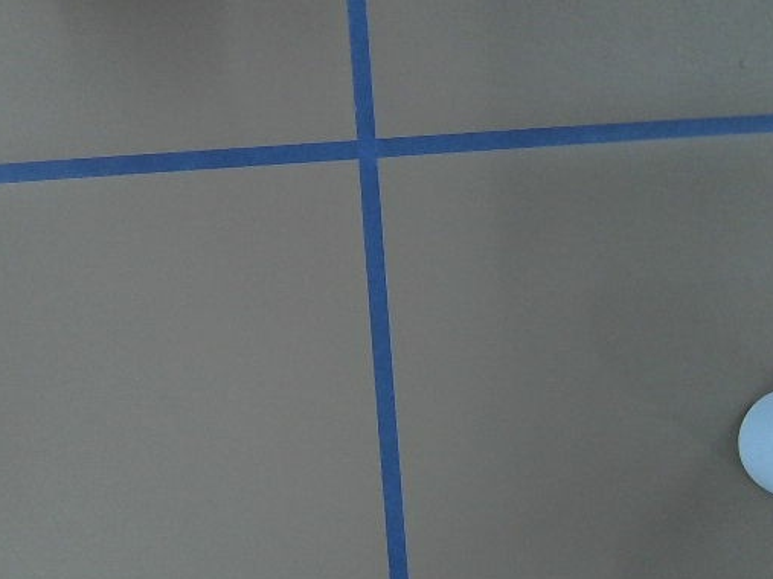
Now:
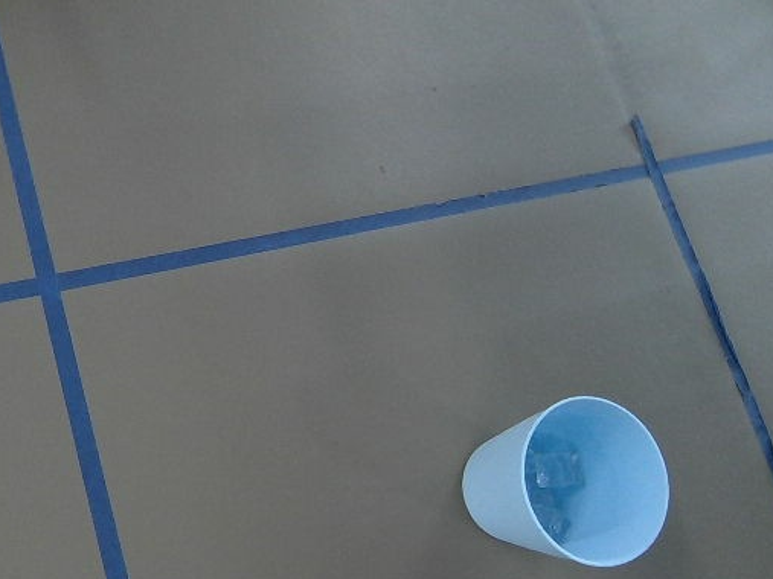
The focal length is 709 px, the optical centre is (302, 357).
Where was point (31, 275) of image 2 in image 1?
[352, 137]
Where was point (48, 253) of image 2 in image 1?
[371, 117]
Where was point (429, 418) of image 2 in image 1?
[721, 351]
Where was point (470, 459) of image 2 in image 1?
[755, 404]
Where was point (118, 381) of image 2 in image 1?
[418, 258]
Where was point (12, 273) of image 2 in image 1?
[336, 133]
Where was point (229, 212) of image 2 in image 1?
[560, 95]
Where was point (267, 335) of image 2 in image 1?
[572, 236]
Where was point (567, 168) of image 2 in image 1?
out of view
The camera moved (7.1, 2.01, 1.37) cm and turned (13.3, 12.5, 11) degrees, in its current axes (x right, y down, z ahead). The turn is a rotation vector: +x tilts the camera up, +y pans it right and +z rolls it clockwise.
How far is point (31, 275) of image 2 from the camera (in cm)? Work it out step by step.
In image 1: (352, 137)
Lens distortion: small
Without the rotation = (352, 137) rotated by (-13.3, -12.5, -11) degrees = (172, 315)
Shift in x = 172 - 31 = 141 px
Pixels from centre = 172 - 302 = -130 px
Depth = (focal length * move right - pixels from centre * move ahead) / shift = (709 * 7.1 - (-130) * 1.37) / 141 = (5033.9 - (-178.1)) / 141 = 5212 / 141 = 37.0 cm
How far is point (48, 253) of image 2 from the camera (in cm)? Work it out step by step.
In image 1: (371, 117)
Lens distortion: small
Without the rotation = (371, 117) rotated by (-13.3, -12.5, -11) degrees = (186, 295)
Shift in x = 186 - 48 = 138 px
Pixels from centre = 186 - 302 = -116 px
Depth = (focal length * move right - pixels from centre * move ahead) / shift = (709 * 7.1 - (-116) * 1.37) / 138 = (5033.9 - (-158.92)) / 138 = 5192.82 / 138 = 37.6 cm
